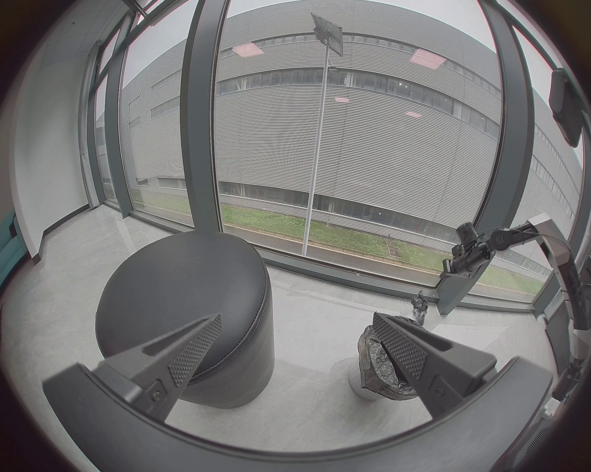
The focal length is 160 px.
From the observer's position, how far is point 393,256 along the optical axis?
1.903 ft

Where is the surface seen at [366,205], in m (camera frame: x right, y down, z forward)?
(0.245, -0.105, 0.524)

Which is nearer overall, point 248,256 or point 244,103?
point 248,256

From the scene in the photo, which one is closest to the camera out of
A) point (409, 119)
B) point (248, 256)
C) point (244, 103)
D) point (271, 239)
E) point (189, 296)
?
point (189, 296)

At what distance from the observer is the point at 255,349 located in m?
0.155

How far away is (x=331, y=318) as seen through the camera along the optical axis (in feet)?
1.641

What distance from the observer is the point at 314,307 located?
536 millimetres

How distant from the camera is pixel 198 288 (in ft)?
0.538

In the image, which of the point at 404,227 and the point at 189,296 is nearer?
the point at 189,296

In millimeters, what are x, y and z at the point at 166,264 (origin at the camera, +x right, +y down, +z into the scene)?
(-176, 39, 181)

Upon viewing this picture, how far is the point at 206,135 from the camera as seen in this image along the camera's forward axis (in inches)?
20.48

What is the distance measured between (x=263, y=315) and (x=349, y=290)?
0.518 meters

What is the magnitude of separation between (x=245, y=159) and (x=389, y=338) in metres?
0.658

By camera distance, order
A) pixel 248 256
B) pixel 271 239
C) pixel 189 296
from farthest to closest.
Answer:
pixel 271 239, pixel 248 256, pixel 189 296

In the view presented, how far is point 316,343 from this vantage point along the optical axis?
430mm

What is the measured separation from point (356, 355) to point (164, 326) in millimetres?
500

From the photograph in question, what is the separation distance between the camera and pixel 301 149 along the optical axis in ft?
1.634

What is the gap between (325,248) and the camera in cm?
65.6

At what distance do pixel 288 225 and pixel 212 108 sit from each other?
579 millimetres

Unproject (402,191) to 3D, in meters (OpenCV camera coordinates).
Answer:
(0.356, -0.147, 0.463)

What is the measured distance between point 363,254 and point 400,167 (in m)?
0.353

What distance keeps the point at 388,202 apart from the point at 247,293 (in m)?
0.523
